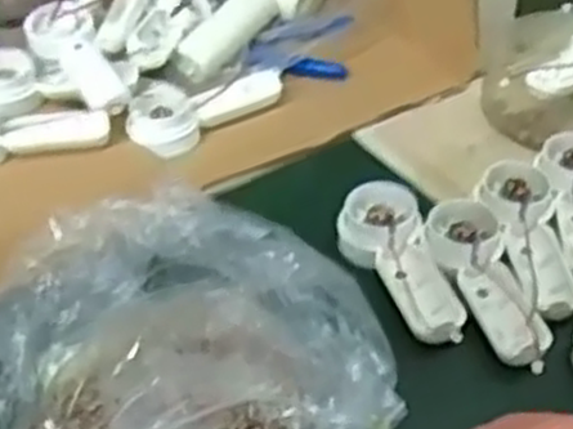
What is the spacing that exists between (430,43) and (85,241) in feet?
1.067

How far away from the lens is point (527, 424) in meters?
0.305

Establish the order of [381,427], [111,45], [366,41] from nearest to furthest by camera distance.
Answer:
[381,427] < [111,45] < [366,41]

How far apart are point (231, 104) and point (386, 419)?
0.300 meters

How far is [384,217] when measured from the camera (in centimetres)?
57.8

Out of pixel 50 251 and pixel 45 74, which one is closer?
pixel 50 251

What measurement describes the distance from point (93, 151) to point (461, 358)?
27.2 centimetres

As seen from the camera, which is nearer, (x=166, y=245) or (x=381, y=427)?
(x=381, y=427)

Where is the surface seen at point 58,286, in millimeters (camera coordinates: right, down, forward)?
(-121, 38, 520)

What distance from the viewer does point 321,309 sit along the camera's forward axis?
52.9 centimetres

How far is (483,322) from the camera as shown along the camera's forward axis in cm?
51.9

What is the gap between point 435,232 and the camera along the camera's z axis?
1.837 feet

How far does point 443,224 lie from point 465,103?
150mm

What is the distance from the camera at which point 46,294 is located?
51.7 centimetres

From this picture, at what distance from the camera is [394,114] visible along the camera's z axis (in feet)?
2.275

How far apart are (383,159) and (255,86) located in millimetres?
107

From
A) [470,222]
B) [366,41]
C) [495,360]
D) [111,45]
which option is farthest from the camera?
[366,41]

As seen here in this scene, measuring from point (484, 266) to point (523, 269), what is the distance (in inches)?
0.84

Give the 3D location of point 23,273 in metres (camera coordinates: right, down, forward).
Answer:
(-0.138, 0.031, 0.515)

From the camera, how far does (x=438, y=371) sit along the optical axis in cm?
52.1

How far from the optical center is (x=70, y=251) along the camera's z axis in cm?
53.2

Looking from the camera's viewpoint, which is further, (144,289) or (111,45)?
(111,45)

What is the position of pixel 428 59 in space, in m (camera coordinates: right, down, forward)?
(0.105, -0.115, 0.728)
